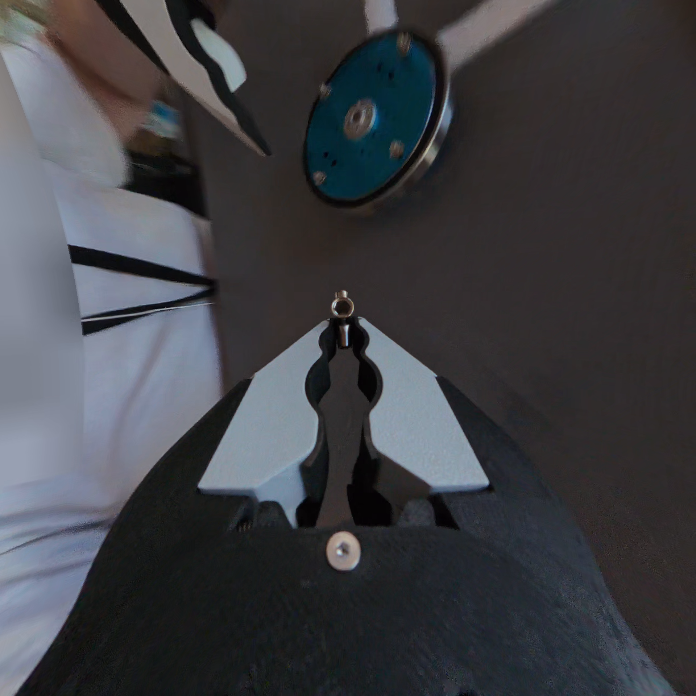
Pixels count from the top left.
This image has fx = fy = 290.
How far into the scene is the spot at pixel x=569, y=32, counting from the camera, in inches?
5.1 inches
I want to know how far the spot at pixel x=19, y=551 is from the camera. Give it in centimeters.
19.2 centimeters
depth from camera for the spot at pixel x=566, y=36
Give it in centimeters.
13.0 centimeters
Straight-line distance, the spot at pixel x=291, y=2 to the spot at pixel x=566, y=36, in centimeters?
22.1 centimeters
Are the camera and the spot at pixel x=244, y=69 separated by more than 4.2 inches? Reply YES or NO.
YES
